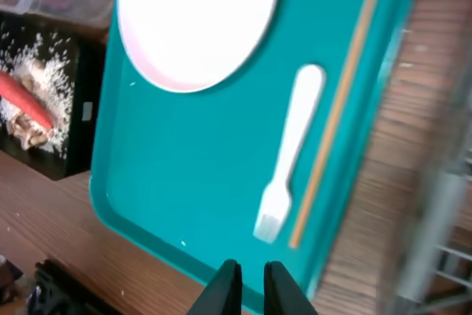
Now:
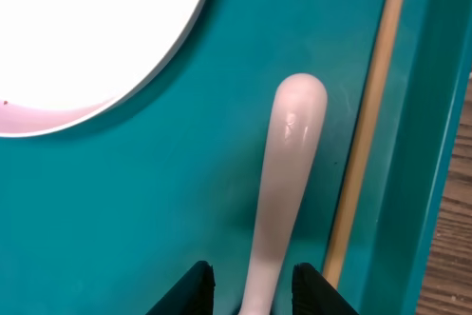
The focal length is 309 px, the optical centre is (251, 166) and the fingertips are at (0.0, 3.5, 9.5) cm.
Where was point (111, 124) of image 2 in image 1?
[223, 86]
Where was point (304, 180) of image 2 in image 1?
[307, 119]
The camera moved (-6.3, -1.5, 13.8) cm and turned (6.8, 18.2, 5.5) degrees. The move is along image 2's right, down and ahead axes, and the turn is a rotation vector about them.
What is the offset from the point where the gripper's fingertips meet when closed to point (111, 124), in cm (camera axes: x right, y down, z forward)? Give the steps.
In image 1: (223, 86)
Lens distortion: small
Corrected for the turn = (223, 86) rotated by (-6.8, -18.2, -5.5) degrees = (113, 127)
Parallax in y = 127 - 124 = 3 px, too small to triangulate
Depth by eye ≈ 15.0 cm
Right of the camera = (x - centre x) * depth / focal length = (111 - 251) * 15.0 / 309 = -6.8 cm
Down from the camera = (y - centre y) * depth / focal length = (124 - 166) * 15.0 / 309 = -2.0 cm
Offset = (right, down, depth) - fingertips = (-6.8, -2.0, 15.0) - (0.0, 3.5, 9.5) = (-6.8, -5.5, 5.5) cm
Is that point where the fingertips would close? no
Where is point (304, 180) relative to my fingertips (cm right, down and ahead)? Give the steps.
In image 1: (307, 119)
Lens distortion: small
Corrected for the turn = (307, 119) rotated by (-6.8, -18.2, -5.5) degrees = (205, 156)
Parallax in x = 205 - 304 = -99 px
Pixels from centre = 205 - 251 = -46 px
Depth = (focal length * move right - pixels from centre * move ahead) / parallax = (309 * (-6.3) - (-46) * 13.8) / (-99) = (-1946.7 - (-634.8)) / (-99) = -1311.9 / (-99) = 13.3 cm
Right of the camera = (x - centre x) * depth / focal length = (304 - 251) * 13.3 / 309 = 2.3 cm
Down from the camera = (y - centre y) * depth / focal length = (180 - 166) * 13.3 / 309 = 0.6 cm
Offset = (right, down, depth) - fingertips = (2.3, 0.6, 13.3) - (0.0, 3.5, 9.5) = (2.3, -2.9, 3.8) cm
Is that point where the fingertips would close? no
